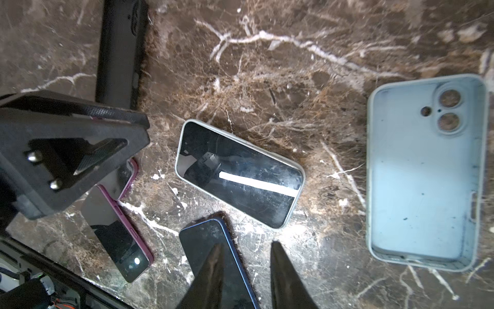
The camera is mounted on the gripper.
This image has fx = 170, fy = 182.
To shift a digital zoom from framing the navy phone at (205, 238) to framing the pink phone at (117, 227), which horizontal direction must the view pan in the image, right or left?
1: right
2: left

2: left

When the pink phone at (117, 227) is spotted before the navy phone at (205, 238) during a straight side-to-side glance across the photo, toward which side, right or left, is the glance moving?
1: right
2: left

1: right

